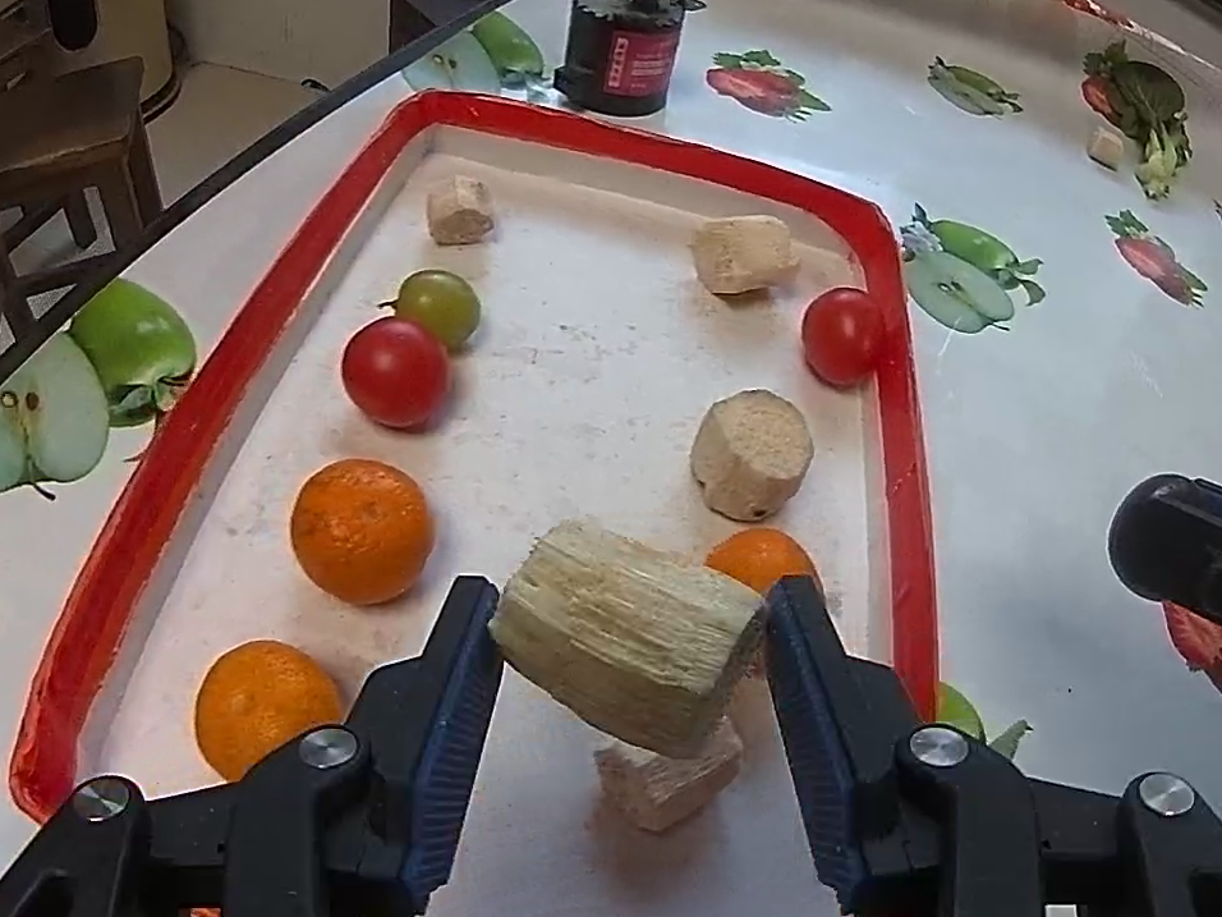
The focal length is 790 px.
1. Sorting the image centre and the red-rimmed tray near (896, 372) by x descending, which comes first, the object or the centre?
the object
2. Pushing the small beige cube near (667, 782) away from the red tomato near (396, 372): right or left, camera view?
right
